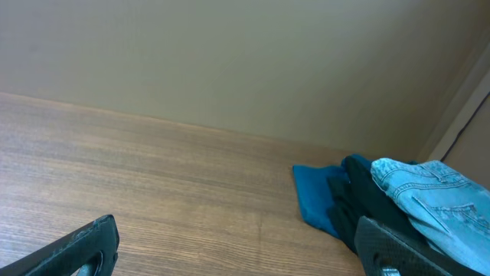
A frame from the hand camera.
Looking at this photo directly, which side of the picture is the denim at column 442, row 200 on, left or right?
right
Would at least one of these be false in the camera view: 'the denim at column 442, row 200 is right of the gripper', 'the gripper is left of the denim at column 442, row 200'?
no
